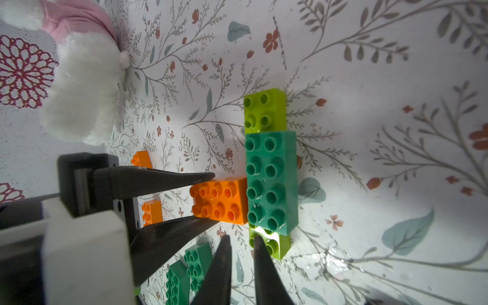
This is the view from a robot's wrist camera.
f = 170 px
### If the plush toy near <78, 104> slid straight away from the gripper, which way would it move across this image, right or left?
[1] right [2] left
2

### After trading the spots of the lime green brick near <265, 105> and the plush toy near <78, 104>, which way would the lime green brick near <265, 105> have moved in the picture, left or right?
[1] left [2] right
1

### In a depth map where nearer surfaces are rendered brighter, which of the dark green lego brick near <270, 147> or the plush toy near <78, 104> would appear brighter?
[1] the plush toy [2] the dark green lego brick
2

